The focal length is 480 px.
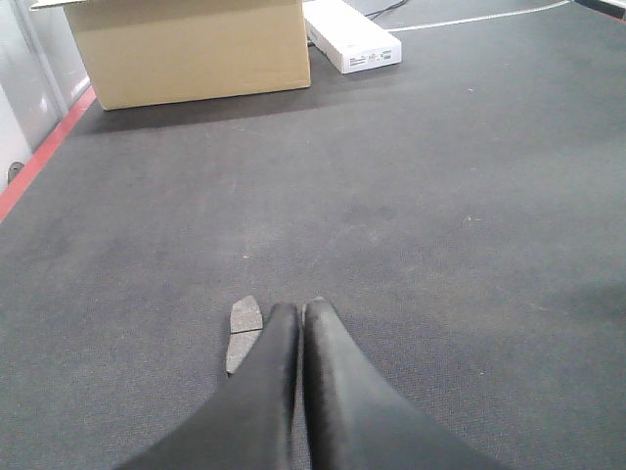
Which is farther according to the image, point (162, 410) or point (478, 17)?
point (478, 17)

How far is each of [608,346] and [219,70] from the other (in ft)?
2.742

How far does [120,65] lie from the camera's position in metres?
0.989

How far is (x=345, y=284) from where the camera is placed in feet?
1.737

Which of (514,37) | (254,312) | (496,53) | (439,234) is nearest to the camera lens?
(254,312)

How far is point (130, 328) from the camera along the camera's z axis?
1.681 feet

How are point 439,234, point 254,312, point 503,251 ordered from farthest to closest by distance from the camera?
point 439,234 > point 503,251 > point 254,312

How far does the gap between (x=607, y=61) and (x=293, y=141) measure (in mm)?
657

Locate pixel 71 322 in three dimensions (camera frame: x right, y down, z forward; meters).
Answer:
(-0.249, 0.119, 0.529)

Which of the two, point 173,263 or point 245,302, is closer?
point 245,302

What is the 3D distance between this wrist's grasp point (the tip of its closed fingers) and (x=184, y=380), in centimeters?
36.9

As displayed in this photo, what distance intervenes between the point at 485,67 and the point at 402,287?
691 mm

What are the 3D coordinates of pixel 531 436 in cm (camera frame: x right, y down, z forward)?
(17.4, 16.9, 37.0)

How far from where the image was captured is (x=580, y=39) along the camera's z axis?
3.535 ft

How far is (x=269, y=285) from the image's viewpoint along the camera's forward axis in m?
0.542

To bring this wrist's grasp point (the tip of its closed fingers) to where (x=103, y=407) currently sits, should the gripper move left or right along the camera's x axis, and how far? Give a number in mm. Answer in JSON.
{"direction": "left", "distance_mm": 178}

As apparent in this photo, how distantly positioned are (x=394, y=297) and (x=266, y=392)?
0.443 metres

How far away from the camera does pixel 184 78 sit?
1.013m

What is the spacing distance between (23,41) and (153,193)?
55.0 centimetres

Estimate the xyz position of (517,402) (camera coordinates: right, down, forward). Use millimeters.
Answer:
(174, 153, 393)

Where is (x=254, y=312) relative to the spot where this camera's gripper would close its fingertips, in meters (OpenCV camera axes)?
(-0.048, 0.071, 0.371)

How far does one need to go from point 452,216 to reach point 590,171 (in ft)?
0.694

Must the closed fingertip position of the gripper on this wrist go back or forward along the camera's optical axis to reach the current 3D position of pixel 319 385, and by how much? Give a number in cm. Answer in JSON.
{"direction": "back", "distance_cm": 3.0}

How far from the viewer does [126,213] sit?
2.305ft

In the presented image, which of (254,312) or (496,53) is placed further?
(496,53)

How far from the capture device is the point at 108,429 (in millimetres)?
418

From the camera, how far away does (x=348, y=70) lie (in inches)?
42.47
